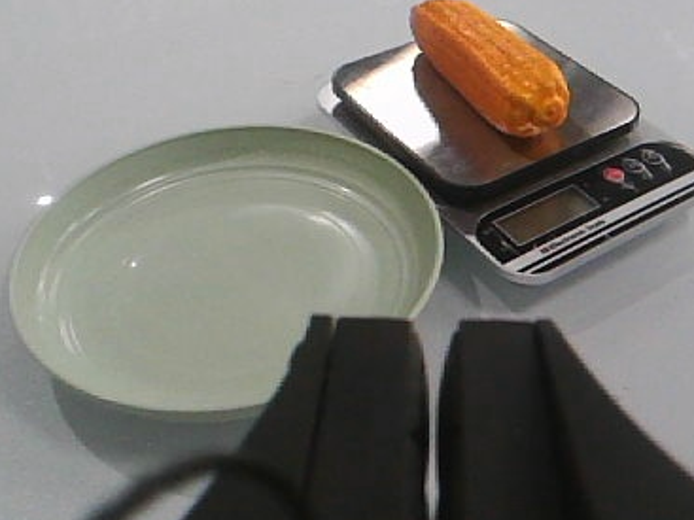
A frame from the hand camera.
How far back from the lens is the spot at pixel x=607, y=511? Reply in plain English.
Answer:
Along the camera's viewing axis, the spot at pixel x=607, y=511 is 7.4 cm out.
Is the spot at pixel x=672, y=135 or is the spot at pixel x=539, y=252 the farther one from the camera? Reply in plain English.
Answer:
In terms of distance to the camera, between the spot at pixel x=672, y=135 and the spot at pixel x=539, y=252 the larger belongs to the spot at pixel x=672, y=135.
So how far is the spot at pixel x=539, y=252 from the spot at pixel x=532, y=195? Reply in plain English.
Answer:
The spot at pixel x=532, y=195 lies at a distance from the spot at pixel x=539, y=252 of about 4.2 cm.
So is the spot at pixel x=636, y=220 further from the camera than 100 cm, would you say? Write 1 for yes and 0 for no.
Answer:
0
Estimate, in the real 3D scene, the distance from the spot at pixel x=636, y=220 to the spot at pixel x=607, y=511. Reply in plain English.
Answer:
In the real scene, the spot at pixel x=636, y=220 and the spot at pixel x=607, y=511 are separated by 39.7 cm, point to point.
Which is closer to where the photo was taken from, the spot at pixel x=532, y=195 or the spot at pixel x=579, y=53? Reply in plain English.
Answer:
Between the spot at pixel x=532, y=195 and the spot at pixel x=579, y=53, the lens is nearest to the spot at pixel x=532, y=195.
